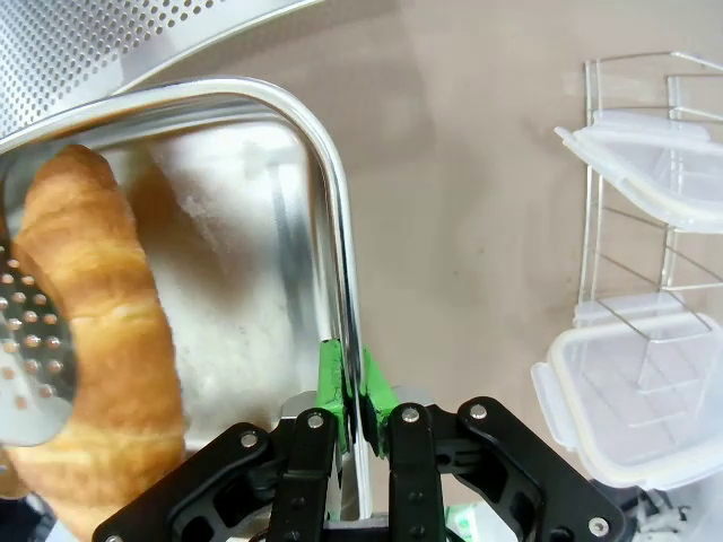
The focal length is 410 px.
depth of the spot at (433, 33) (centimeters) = 26.0
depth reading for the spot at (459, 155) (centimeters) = 28.4
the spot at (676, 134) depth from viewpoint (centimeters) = 27.5
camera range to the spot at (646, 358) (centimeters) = 32.8
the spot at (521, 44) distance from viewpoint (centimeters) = 26.1
